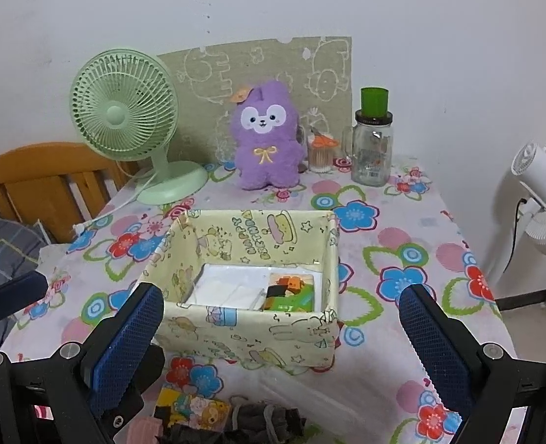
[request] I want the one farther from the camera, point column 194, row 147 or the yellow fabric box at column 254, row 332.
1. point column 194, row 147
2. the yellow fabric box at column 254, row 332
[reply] 1. point column 194, row 147
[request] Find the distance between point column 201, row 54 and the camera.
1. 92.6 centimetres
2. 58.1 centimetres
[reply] 2. 58.1 centimetres
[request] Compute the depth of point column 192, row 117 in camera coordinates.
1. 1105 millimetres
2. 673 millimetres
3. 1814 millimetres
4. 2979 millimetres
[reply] 2. 673 millimetres
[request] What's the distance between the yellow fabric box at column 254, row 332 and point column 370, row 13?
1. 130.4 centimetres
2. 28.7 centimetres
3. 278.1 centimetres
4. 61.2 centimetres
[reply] 4. 61.2 centimetres
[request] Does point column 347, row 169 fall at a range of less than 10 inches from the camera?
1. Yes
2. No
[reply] 2. No
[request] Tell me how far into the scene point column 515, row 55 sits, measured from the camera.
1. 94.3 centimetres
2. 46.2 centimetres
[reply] 2. 46.2 centimetres
